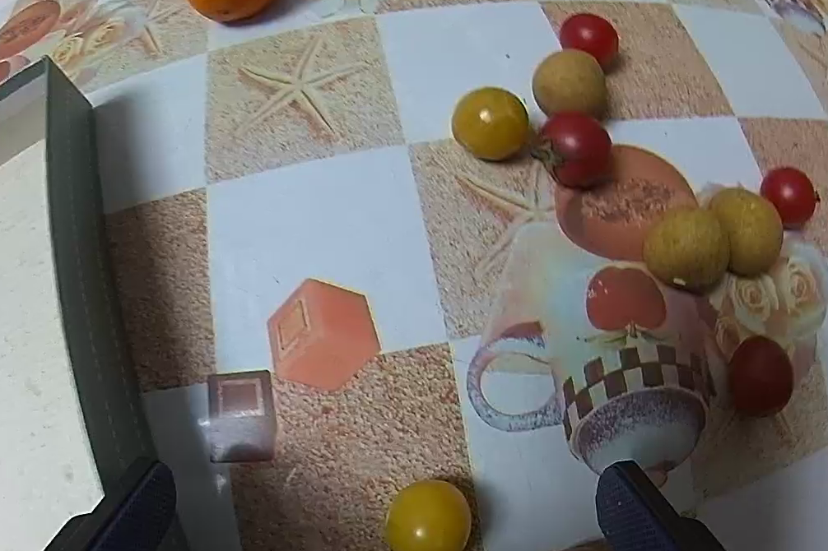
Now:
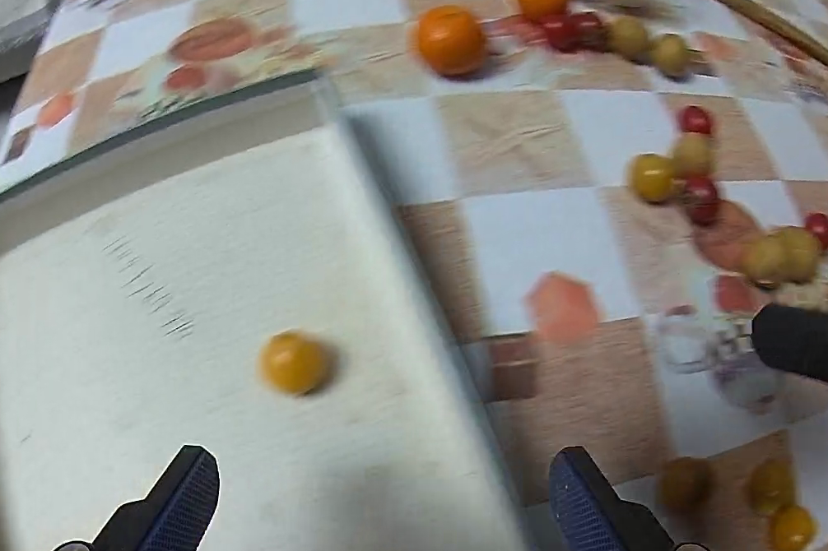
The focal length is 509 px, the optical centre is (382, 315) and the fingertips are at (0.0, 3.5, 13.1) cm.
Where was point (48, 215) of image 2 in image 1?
out of view
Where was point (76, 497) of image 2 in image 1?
out of view
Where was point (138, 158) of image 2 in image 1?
out of view
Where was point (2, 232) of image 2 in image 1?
out of view
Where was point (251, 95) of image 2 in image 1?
out of view
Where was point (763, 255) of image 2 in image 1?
[677, 236]
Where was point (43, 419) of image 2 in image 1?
out of view
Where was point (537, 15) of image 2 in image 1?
out of view
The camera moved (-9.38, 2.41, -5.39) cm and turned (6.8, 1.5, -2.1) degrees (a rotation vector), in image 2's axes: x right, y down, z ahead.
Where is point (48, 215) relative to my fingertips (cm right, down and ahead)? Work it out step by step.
Match in image 1: out of view, so can't triangulate
Depth ≈ 20.4 cm
Right of the camera ≈ -16.1 cm
Down from the camera ≈ -4.9 cm
From the fingertips = (right, down, depth) − fingertips = (-16.1, -4.9, 20.4) − (0.0, 3.5, 13.1) = (-16.1, -8.4, 7.3) cm
Would the fingertips close on that exact spot? no
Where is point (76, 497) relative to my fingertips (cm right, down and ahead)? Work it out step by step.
Match in image 1: out of view, so can't triangulate
Depth ≈ 16.4 cm
Right of the camera ≈ -12.0 cm
Down from the camera ≈ 7.2 cm
From the fingertips = (right, down, depth) − fingertips = (-12.0, 7.2, 16.4) − (0.0, 3.5, 13.1) = (-12.0, 3.7, 3.3) cm
Would the fingertips close on that exact spot? no
